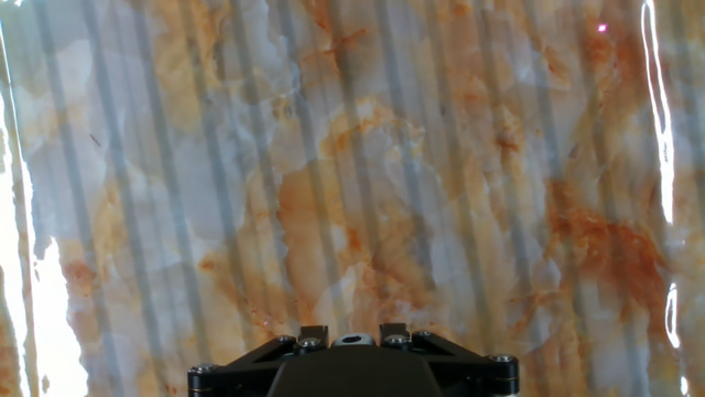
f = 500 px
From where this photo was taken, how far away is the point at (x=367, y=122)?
approximately 42.0 cm
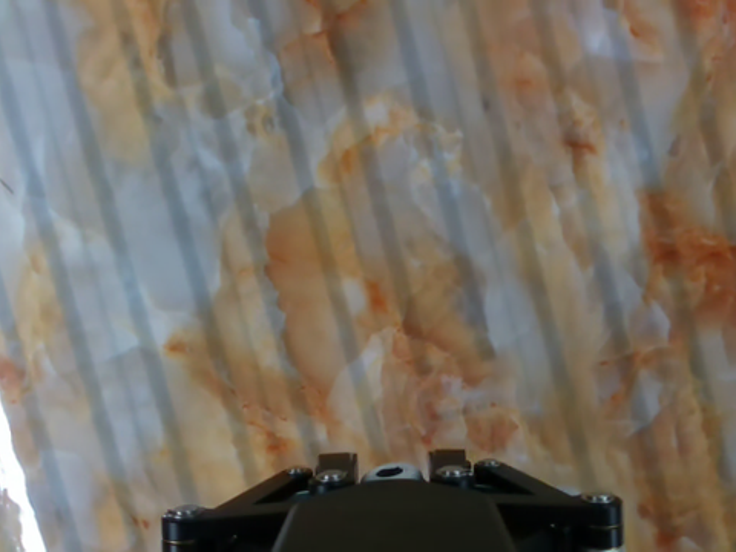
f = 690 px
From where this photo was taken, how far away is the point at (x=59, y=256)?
approximately 43.4 cm
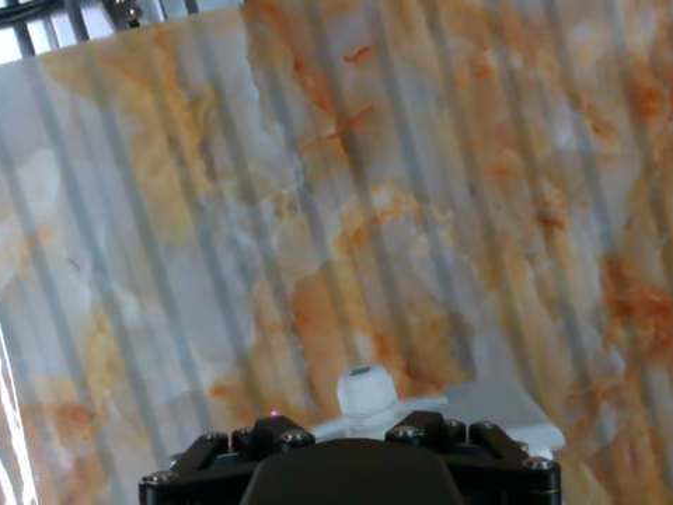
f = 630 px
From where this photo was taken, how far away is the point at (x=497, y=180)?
approximately 45.0 cm
